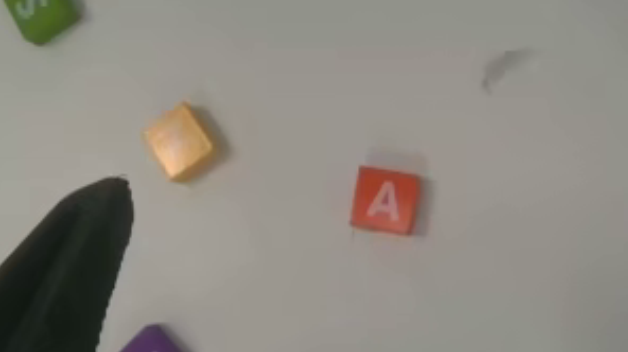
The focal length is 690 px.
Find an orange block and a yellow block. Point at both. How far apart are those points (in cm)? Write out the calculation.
Orange block: pixel (385, 187), depth: about 33.5 cm
Yellow block: pixel (177, 136), depth: about 35.2 cm
Difference in the image plane: about 10.8 cm
Depth difference = 35.2 - 33.5 = 1.7 cm
Straight-line distance = sqrt(difference in the image plane^2 + depth difference^2) = sqrt(10.8^2 + 1.7^2) = 10.9 cm
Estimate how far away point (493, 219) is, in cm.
34.2
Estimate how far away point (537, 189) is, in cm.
33.9
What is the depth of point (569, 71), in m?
0.337
